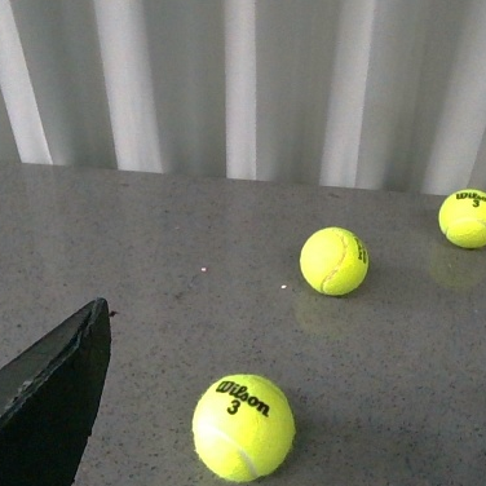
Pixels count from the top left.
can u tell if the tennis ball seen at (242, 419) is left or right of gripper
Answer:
Left
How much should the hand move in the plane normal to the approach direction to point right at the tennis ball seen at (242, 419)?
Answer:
Left 26 millimetres, down 210 millimetres
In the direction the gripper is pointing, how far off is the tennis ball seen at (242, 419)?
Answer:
142 millimetres
